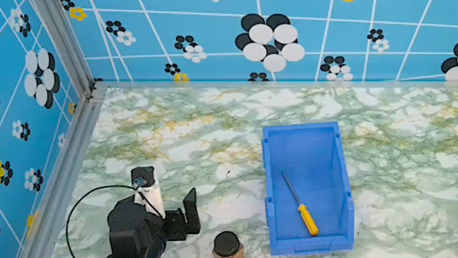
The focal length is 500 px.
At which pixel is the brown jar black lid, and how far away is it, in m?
(229, 252), 0.847 m
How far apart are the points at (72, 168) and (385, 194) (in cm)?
67.9
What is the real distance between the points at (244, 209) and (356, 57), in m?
0.46
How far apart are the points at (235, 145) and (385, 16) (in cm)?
44.1
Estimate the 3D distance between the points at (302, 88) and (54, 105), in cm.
57.1
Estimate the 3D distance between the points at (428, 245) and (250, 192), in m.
0.37
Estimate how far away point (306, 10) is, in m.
1.12
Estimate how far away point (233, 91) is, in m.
1.21
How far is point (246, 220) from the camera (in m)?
1.00
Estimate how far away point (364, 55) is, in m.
1.21
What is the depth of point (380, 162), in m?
1.08
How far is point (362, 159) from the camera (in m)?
1.09
